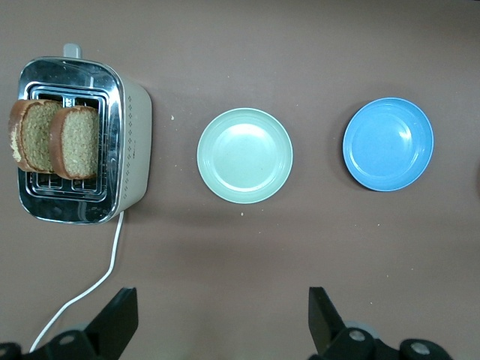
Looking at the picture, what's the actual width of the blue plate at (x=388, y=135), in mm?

Somewhere near 193 millimetres.

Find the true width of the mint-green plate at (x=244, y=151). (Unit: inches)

Somewhere near 7.9 inches.

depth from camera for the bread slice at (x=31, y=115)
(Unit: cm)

Around 39.4 centimetres.

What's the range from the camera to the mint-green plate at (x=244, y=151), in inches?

The depth is 24.5 inches.

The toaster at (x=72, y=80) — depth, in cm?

The toaster at (x=72, y=80) sits about 42.1 centimetres away.

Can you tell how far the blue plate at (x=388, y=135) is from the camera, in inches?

Estimated at 24.7 inches.

